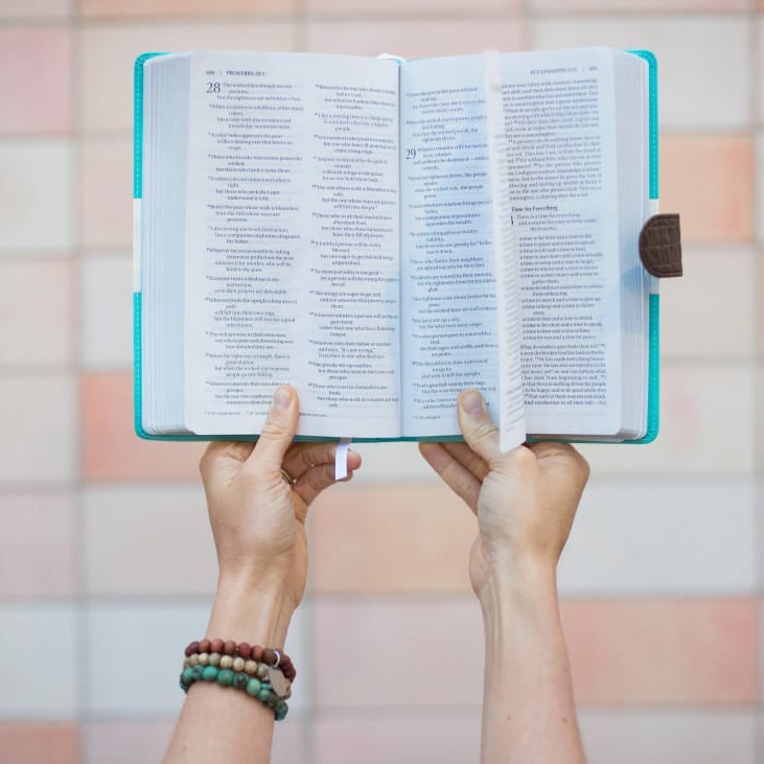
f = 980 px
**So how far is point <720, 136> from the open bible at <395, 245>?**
Roughly 46.2 centimeters

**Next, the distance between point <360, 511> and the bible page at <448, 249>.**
Roughly 39.4 centimeters

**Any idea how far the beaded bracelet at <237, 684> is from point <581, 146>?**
Roughly 40.1 centimeters

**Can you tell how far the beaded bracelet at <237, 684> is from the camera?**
Roughly 59.0 centimeters

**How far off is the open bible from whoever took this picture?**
Roughly 65.1 centimeters

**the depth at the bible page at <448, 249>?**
Roughly 64.3 centimeters

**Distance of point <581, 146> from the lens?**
Roughly 63.8 centimeters

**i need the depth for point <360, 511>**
Roughly 96.5 centimeters

